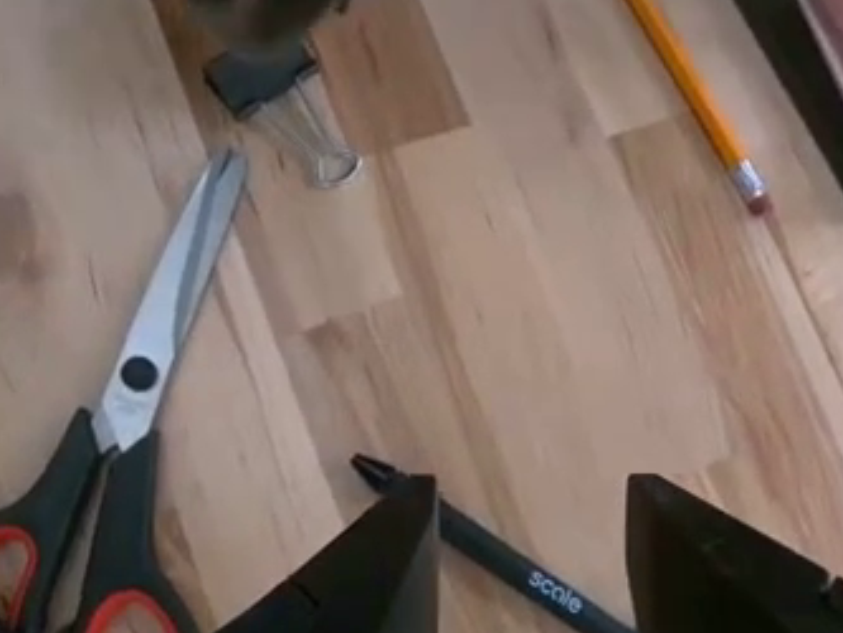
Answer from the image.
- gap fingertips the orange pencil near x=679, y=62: 0.24m.
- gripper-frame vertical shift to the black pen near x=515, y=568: 0.09m down.
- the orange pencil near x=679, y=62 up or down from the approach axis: Up.
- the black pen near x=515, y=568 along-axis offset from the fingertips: 0.12m.
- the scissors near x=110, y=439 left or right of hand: Left.
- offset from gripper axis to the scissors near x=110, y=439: 0.12m left, then 0.05m down.
